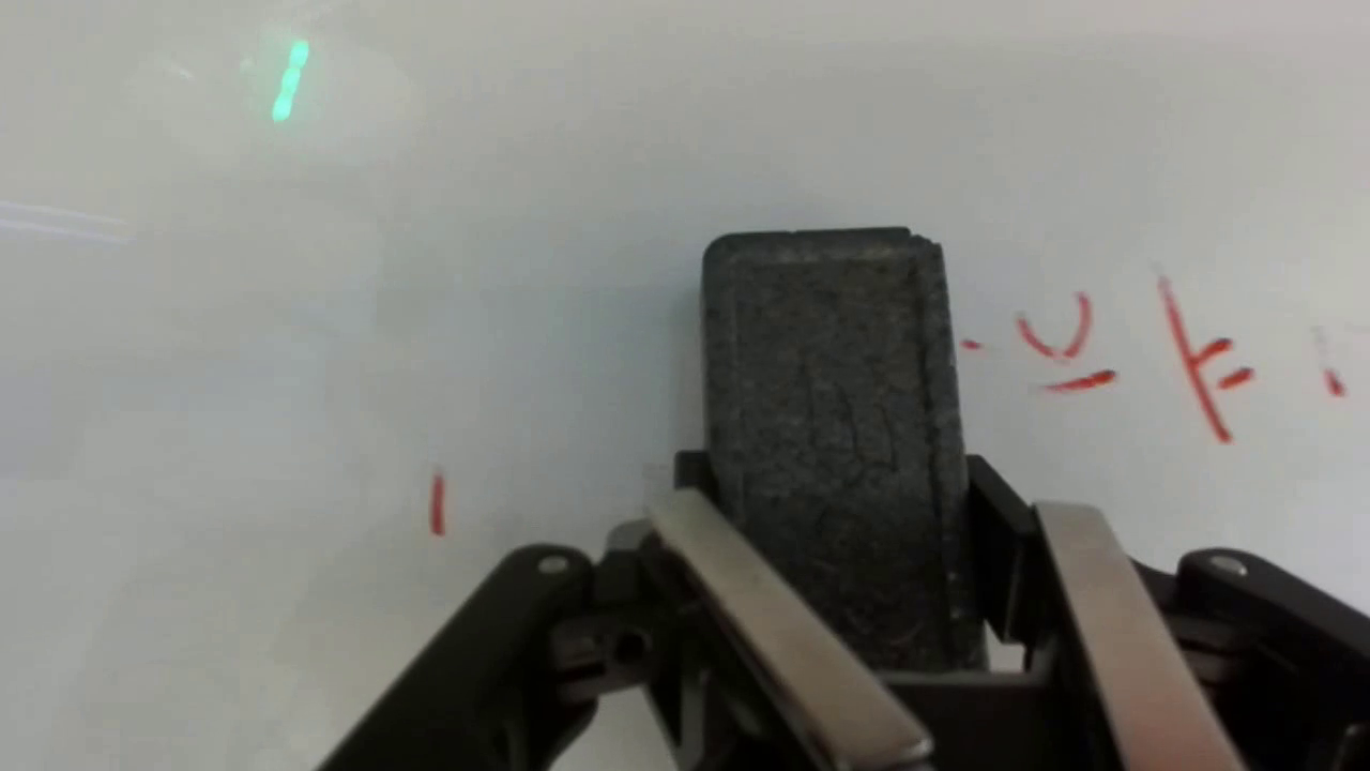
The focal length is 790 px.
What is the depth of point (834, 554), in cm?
14.6
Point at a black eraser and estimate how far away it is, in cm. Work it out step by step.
Pixel: (830, 365)
Opposite edges: (712, 465), (962, 440)
Span in pixels = √((962 - 712)² + (465 - 440)²) = 251 px
True span ≈ 4.9 cm
Depth = focal length × true span / span in pixels = 790 × 4.9 / 251 = 15.4 cm
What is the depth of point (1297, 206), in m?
0.196
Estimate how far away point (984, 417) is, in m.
0.189
